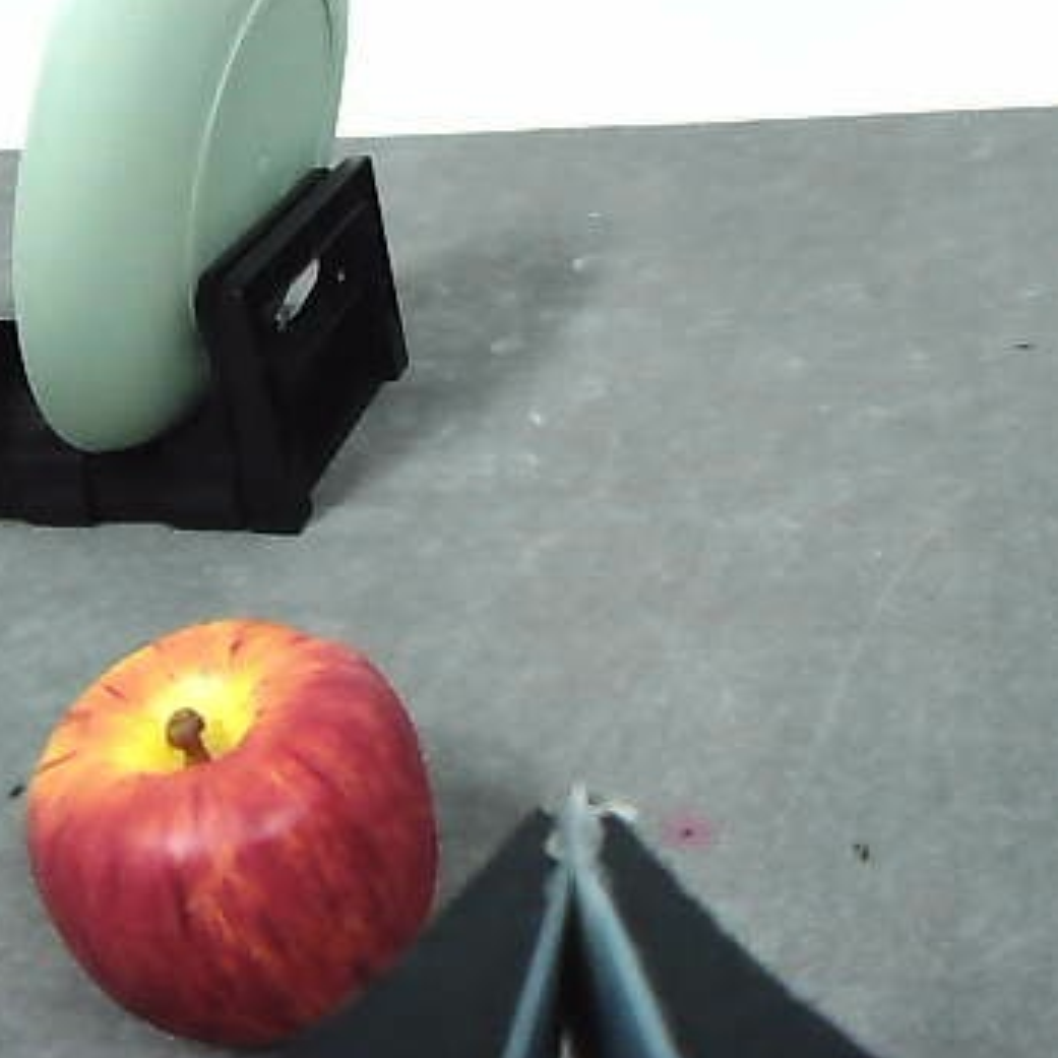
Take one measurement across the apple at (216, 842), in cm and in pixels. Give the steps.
True span ≈ 6.7 cm
Edge pixels: (63, 934), (413, 724)
Span in the image = √((413 - 63)² + (934 - 724)²) = 408 px
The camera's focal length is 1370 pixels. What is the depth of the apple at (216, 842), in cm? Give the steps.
Depth = focal length × true span / span in the image = 1370 × 6.7 / 408 = 22.5 cm
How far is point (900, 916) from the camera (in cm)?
27.1
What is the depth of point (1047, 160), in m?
0.624
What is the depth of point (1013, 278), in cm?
52.0
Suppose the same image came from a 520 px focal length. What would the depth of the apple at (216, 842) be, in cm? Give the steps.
Depth = focal length × true span / span in the image = 520 × 6.7 / 408 = 8.5 cm
